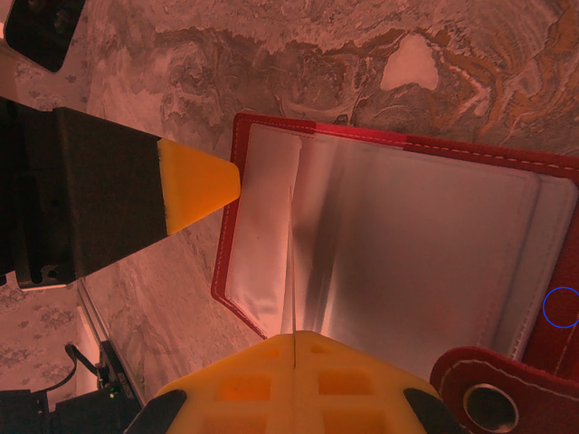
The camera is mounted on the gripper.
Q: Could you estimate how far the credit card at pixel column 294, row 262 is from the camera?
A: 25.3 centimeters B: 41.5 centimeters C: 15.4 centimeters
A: C
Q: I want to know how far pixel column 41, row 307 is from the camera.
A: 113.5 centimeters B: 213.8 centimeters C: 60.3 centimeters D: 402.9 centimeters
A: C
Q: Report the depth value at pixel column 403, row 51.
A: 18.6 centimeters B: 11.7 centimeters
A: B
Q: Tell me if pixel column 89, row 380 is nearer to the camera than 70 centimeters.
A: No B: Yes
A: B
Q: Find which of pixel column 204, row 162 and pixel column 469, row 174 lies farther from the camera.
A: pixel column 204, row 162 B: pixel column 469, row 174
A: A
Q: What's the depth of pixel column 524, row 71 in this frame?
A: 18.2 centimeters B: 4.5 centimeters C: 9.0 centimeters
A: C
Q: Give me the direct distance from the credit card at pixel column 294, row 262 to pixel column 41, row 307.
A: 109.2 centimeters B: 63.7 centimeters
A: B
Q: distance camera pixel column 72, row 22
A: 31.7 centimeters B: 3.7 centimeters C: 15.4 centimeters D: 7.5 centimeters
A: C
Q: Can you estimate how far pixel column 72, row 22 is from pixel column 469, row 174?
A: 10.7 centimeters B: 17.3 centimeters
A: B
